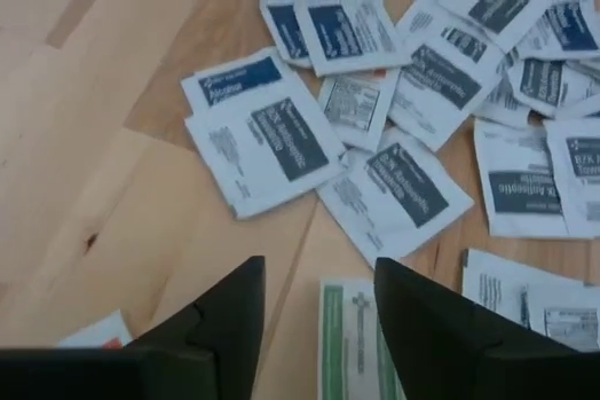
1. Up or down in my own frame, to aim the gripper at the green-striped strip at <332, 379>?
down
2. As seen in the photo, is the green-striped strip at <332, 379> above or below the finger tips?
below
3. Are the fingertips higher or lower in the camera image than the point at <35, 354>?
higher
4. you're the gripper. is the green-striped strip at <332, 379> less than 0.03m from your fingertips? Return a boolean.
false
